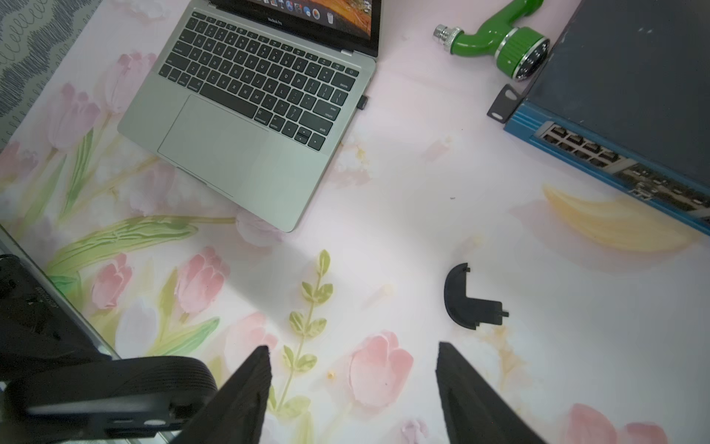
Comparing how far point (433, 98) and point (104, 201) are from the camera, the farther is point (104, 201).
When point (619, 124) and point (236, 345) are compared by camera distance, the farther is point (236, 345).
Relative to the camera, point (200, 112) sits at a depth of 12.9in.
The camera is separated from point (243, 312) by 10.9in.
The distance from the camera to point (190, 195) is 12.5in.
